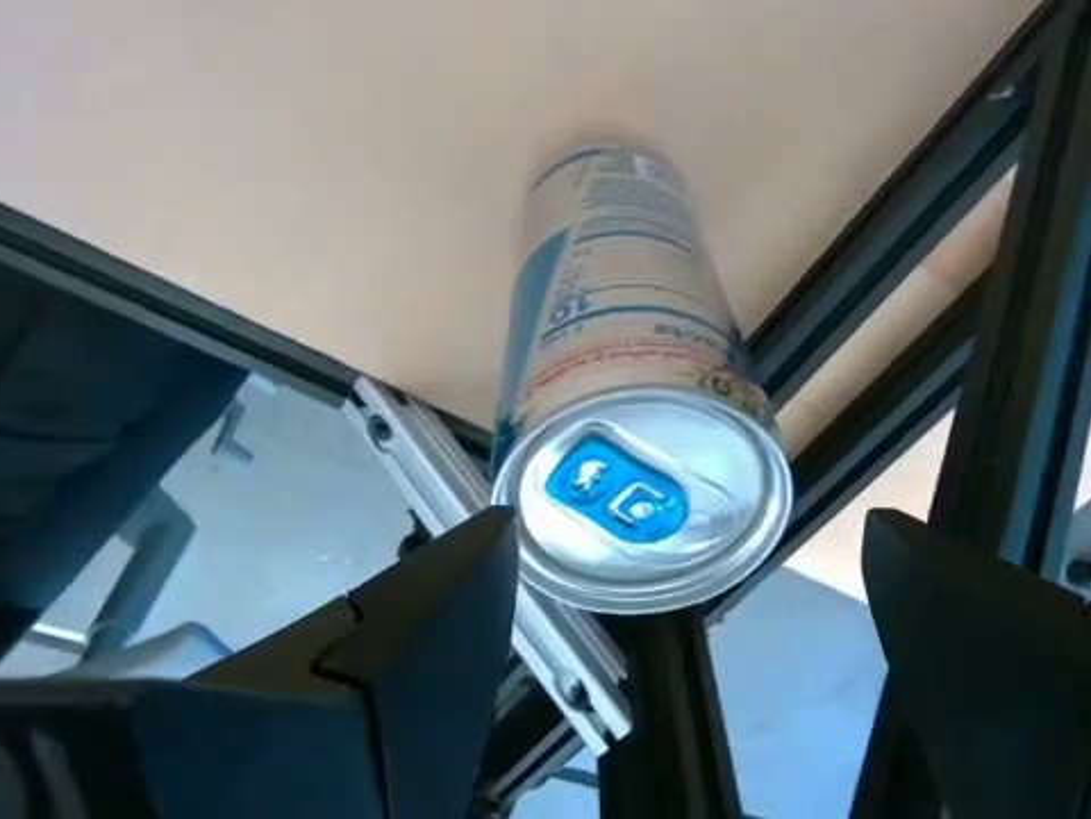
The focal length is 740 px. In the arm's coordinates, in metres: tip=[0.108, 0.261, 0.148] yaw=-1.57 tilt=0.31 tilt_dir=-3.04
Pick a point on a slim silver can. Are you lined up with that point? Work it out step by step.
Slim silver can: pixel (617, 319)
Going straight down, the gripper lands at: (688, 448)
Error right in the image ~ -0.011 m
Error up in the image ~ 0.013 m
Image right, in the arm's axes = (cos(yaw), sin(yaw)) = (cos(-1.57), sin(-1.57)) = (0.001, -1.000)
Image up, in the arm's axes = (-sin(yaw), cos(yaw)) = (1.000, 0.001)
Move = error right * image right + error up * image up = -0.011 * (0.001, -1.000) + 0.013 * (1.000, 0.001) = (0.013, 0.011) m
New position = tip + move = (0.108, 0.261) + (0.013, 0.011) = (0.121, 0.272) m
Length of the move = sqrt(0.013**2 + 0.011**2) = 0.017 m
Lined up (within 0.02 m)? 0.017 < 0.02, so yes
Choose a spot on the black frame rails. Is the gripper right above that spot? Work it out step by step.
Black frame rails: pixel (889, 228)
Going straight down, the gripper lands at: (688, 448)
Error right in the image ~ 0.073 m
Error up in the image ~ -0.012 m, ignoring height (the point only appears above the landing spot because of the viewpoint)
Image right, in the arm's axes = (cos(yaw), sin(yaw)) = (cos(-1.57), sin(-1.57)) = (0.001, -1.000)
Image up, in the arm's axes = (-sin(yaw), cos(yaw)) = (1.000, 0.001)
Move = error right * image right + error up * image up = 0.073 * (0.001, -1.000) + (-0.012) * (1.000, 0.001) = (-0.012, -0.073) m
New position = tip + move = (0.108, 0.261) + (-0.012, -0.073) = (0.096, 0.188) m
Length of the move = sqrt((-0.012)**2 + (-0.073)**2) = 0.074 m
Lined up (within 0.02 m)? 0.074 >= 0.02, so no
